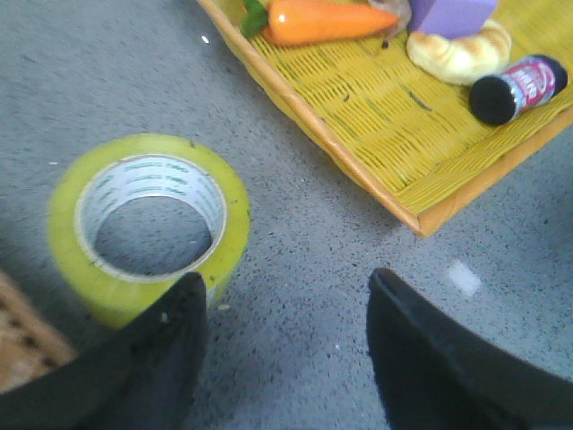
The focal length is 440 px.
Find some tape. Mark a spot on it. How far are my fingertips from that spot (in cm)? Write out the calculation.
Where the fingertips would meet: at (285, 322), depth ≈ 11.6 cm
Tape: at (237, 216), depth ≈ 27.2 cm
Forward = object depth - fingertip depth = 27.2 - 11.6 = 15.6 cm
Right of the fingertips ≈ -3.0 cm
Down from the fingertips ≈ -2.1 cm
Total distance = √(forward² + right² + down²) = √(15.6² + (-3.0)² + (-2.1)²) = 16.0 cm
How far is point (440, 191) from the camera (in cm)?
32.2
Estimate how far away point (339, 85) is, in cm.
40.2
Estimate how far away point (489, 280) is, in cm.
35.2
